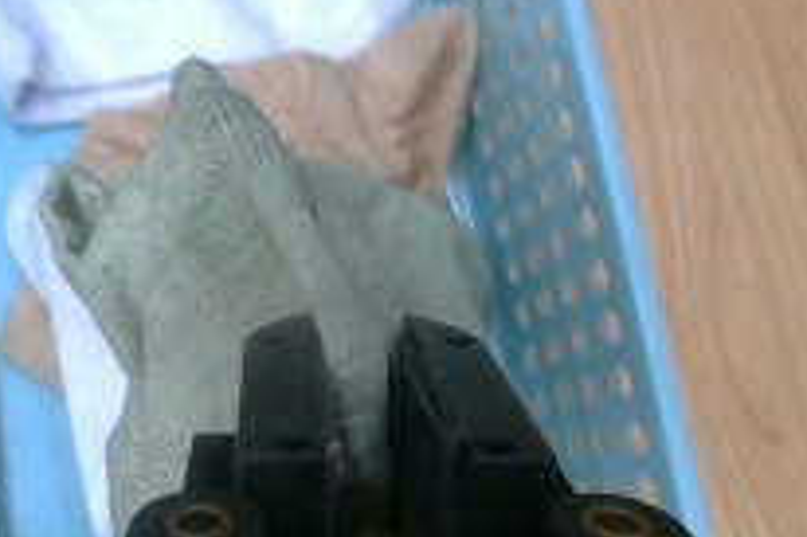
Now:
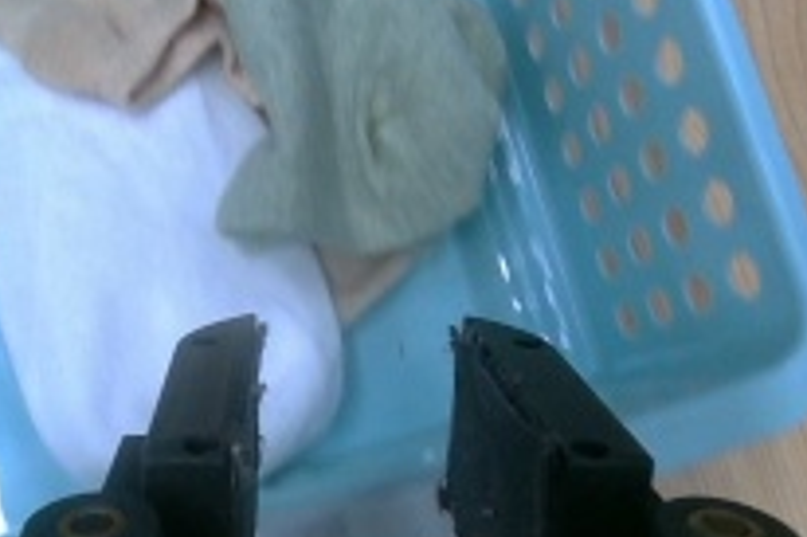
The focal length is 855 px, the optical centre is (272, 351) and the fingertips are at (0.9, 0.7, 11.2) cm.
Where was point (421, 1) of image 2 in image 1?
[432, 237]
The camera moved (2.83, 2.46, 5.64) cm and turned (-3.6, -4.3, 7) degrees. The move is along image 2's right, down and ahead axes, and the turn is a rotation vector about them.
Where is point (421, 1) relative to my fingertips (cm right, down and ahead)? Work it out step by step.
Match in image 1: (432, 237)
Lens distortion: small
Without the rotation = (432, 237) rotated by (3.6, 4.3, -7) degrees = (483, 156)
Shift in y = 156 − 1 = 155 px
Pixels from centre = 156 − 351 = -195 px
Depth = (focal length × move down − pixels from centre × move ahead) ÷ shift = (855 × 2.46 − (-195) × 5.64) ÷ 155 = (2103.3 − (-1099.8)) ÷ 155 = 3203.1 ÷ 155 = 20.7 cm
Right of the camera = (x − centre x) × depth ÷ focal length = (421 − 272) × 20.7 ÷ 855 = 3.6 cm
Down from the camera = (y − centre y) × depth ÷ focal length = (1 − 351) × 20.7 ÷ 855 = -8.5 cm
From the fingertips = (right, down, depth) − fingertips = (3.6, -8.5, 20.7) − (0.9, 0.7, 11.2) = (2.7, -9.2, 9.5) cm
Between the fingers? no
